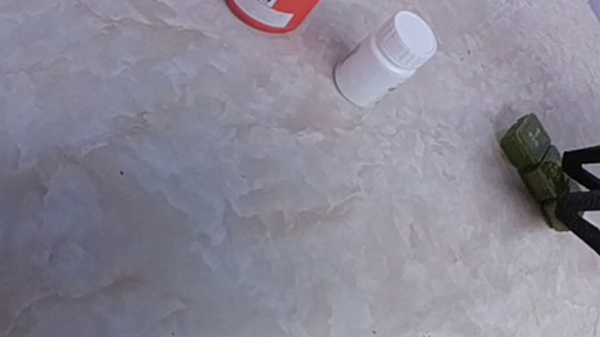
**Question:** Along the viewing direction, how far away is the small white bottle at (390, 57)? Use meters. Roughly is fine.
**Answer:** About 0.24 m.

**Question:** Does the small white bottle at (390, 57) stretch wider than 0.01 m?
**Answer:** Yes.

